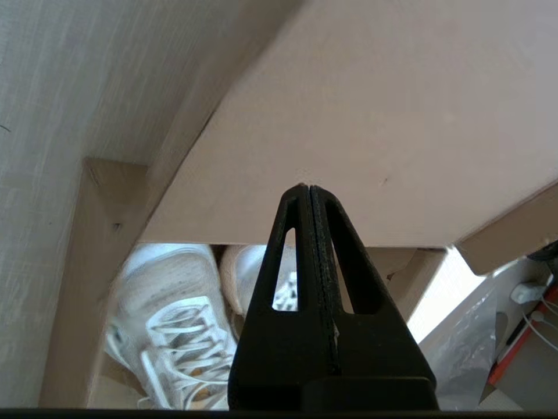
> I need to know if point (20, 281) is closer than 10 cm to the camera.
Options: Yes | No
No
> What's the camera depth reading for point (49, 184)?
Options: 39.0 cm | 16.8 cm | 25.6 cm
25.6 cm
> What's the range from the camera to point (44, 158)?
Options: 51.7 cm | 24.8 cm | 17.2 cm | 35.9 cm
24.8 cm
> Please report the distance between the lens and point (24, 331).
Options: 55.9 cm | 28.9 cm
28.9 cm
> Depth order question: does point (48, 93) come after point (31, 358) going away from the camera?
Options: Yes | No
No
